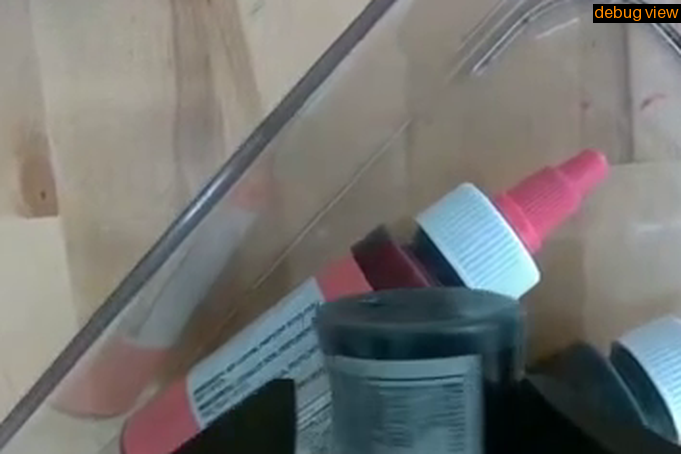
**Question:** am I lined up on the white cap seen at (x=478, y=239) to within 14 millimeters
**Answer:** no

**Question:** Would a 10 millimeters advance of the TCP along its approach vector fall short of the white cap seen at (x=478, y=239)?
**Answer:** yes

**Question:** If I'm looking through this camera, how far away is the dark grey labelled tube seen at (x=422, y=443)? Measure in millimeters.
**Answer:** The depth at the dark grey labelled tube seen at (x=422, y=443) is 87 millimeters.

